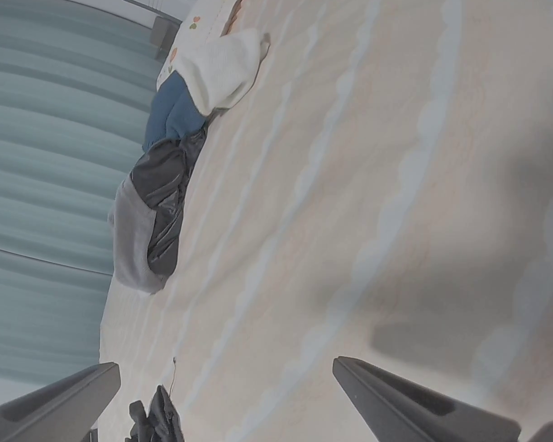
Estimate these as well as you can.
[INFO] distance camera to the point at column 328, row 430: 0.101 meters
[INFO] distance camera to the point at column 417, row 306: 0.100 meters
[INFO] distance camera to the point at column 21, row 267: 1.007 meters
